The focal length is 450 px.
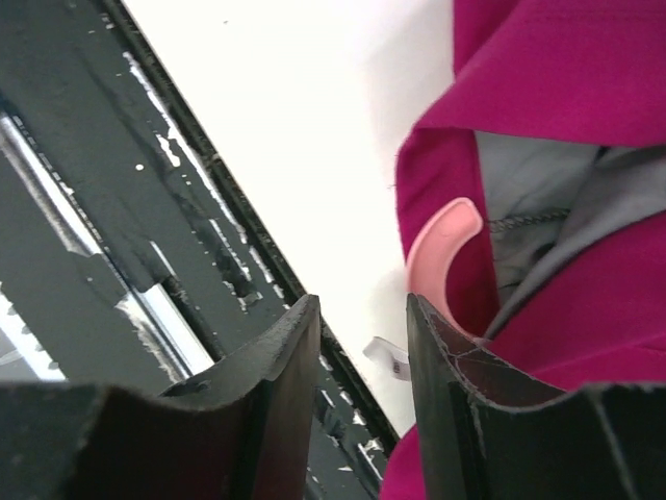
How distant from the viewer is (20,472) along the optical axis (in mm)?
32

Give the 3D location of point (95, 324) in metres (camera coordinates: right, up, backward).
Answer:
(-0.112, -0.035, -0.221)

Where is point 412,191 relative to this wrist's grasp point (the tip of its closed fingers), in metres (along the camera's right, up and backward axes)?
(0.021, 0.040, -0.025)

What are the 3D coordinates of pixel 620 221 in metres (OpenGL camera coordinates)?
(0.104, 0.010, -0.155)

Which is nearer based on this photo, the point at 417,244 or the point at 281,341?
the point at 281,341

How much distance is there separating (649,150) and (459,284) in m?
0.088

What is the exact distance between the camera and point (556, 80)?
0.143 m

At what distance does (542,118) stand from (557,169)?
0.039 meters

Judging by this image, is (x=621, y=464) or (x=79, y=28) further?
(x=79, y=28)

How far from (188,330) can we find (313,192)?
3.53 inches

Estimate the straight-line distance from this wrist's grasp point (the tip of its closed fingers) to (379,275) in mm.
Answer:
60

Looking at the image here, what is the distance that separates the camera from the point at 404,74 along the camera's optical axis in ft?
0.628

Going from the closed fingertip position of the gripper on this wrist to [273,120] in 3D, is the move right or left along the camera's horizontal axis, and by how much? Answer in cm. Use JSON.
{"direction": "left", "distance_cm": 3.6}

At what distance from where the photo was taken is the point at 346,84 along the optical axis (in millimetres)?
195

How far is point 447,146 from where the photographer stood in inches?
6.74

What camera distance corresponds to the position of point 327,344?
0.216 metres

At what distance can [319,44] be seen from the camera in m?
0.193

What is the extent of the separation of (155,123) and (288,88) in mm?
61

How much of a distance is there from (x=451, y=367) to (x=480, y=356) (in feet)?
0.034

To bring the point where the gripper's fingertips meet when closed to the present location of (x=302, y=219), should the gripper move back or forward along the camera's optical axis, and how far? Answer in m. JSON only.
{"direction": "forward", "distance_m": 0.058}

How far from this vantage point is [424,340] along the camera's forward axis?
0.342 feet

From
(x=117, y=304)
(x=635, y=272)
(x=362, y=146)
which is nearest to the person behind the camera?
(x=635, y=272)

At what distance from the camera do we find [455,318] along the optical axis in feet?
0.574

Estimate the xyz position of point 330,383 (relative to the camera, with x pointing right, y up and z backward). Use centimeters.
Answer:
(-0.1, -6.5, -22.0)

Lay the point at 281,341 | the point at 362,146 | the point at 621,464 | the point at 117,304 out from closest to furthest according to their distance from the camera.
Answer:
the point at 621,464, the point at 281,341, the point at 362,146, the point at 117,304

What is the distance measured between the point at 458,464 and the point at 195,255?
6.80 inches

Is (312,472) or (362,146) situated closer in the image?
(362,146)
